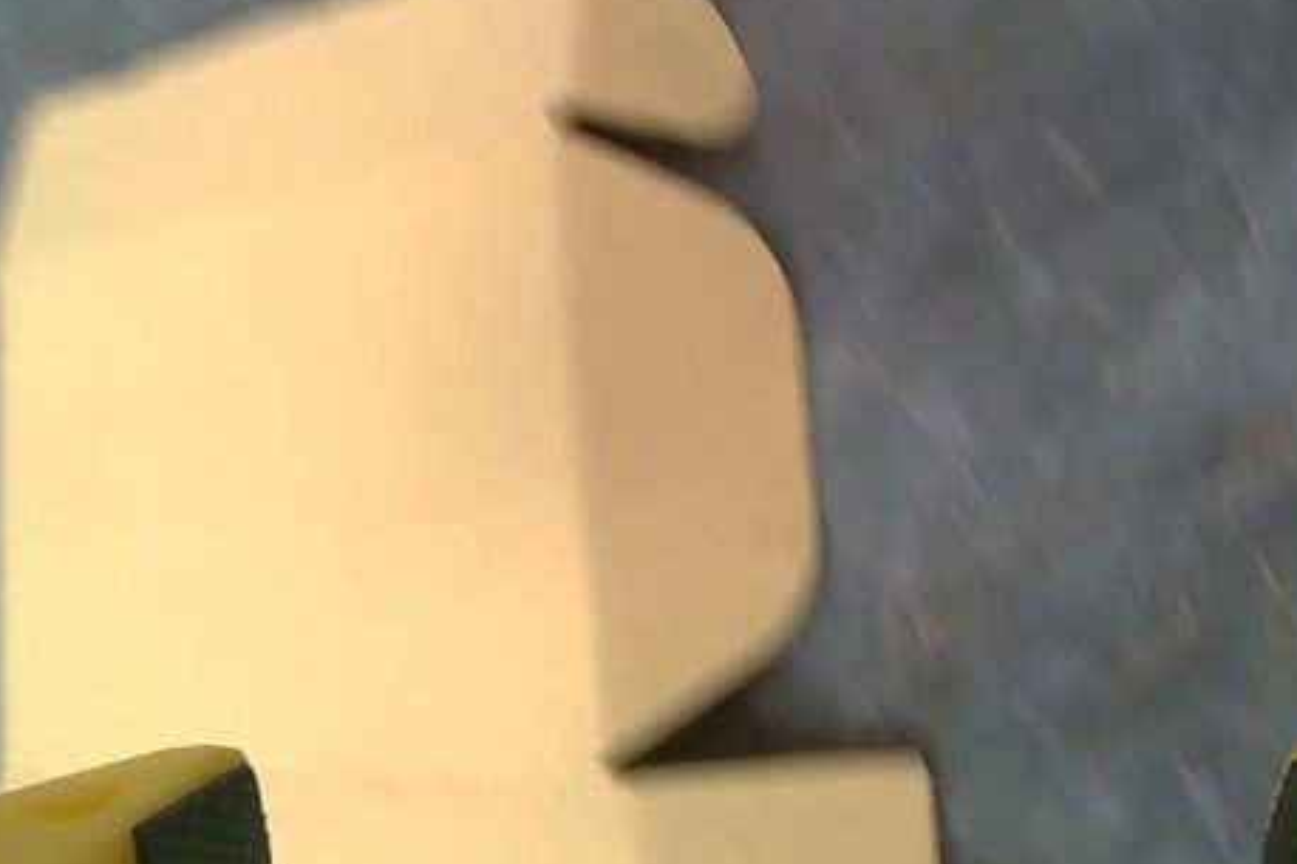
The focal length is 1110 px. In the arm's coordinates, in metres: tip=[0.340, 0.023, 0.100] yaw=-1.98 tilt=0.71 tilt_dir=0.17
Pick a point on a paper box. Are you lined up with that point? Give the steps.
Paper box: pixel (412, 477)
Spot straight below the gripper: (998, 671)
Offset right in the picture ≈ -0.088 m
Offset up in the picture ≈ 0.030 m
Picture right, in the arm's axes = (cos(yaw), sin(yaw)) = (cos(-1.98), sin(-1.98)) = (-0.398, -0.917)
Picture up, in the arm's axes = (-sin(yaw), cos(yaw)) = (0.917, -0.398)
Move = offset right × picture right + offset up × picture up = -0.088 × (-0.398, -0.917) + 0.030 × (0.917, -0.398) = (0.063, 0.069) m
New position = tip + move = (0.340, 0.023) + (0.063, 0.069) = (0.403, 0.092) m
Length of the move = √(0.063² + 0.069²) = 0.093 m
Lined up (within 0.02 m)? 0.093 ≥ 0.02, so no
